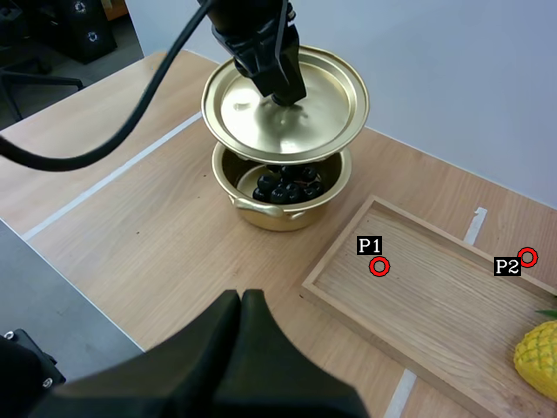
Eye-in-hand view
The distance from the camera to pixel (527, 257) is 15.9 in.
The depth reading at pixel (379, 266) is 15.1 in.
